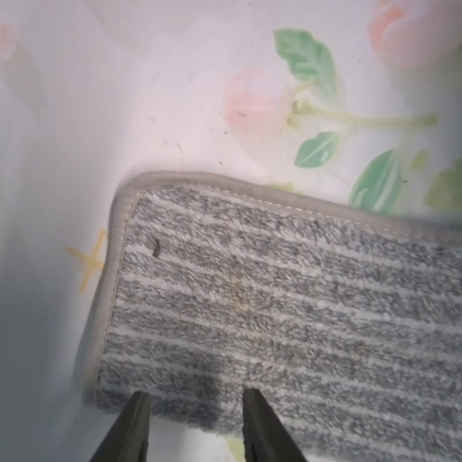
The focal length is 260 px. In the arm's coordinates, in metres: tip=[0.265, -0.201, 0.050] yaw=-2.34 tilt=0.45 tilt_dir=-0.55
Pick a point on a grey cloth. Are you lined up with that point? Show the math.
Grey cloth: pixel (397, 331)
Spot straight below the gripper: (205, 347)
Error right in the image ≈ 0.089 m
Error up in the image ≈ 0.011 m
Image right, in the arm's axes = (cos(yaw), sin(yaw)) = (cos(-2.34), sin(-2.34)) = (-0.696, -0.718)
Image up, in the arm's axes = (-sin(yaw), cos(yaw)) = (0.718, -0.696)
Move = error right * image right + error up * image up = 0.089 * (-0.696, -0.718) + 0.011 * (0.718, -0.696) = (-0.054, -0.072) m
Target = tip + move = (0.265, -0.201) + (-0.054, -0.072) = (0.211, -0.273) m
Length of the move = sqrt((-0.054)^2 + (-0.072)^2) = 0.090 m
Lined up (within 0.02 m)? 0.090 >= 0.02, so no
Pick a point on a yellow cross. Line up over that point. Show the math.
Yellow cross: pixel (89, 258)
Spot straight below the gripper: (205, 347)
Error right in the image ≈ -0.060 m
Error up in the image ≈ 0.041 m
Image right, in the arm's axes = (cos(yaw), sin(yaw)) = (cos(-2.34), sin(-2.34)) = (-0.696, -0.718)
Image up, in the arm's axes = (-sin(yaw), cos(yaw)) = (0.718, -0.696)
Move = error right * image right + error up * image up = -0.060 * (-0.696, -0.718) + 0.041 * (0.718, -0.696) = (0.071, 0.015) m
Target = tip + move = (0.265, -0.201) + (0.071, 0.015) = (0.336, -0.186) m
Length of the move = sqrt(0.071^2 + 0.015^2) = 0.073 m
Lined up before moving (within 0.02 m)? 0.073 >= 0.02, so no
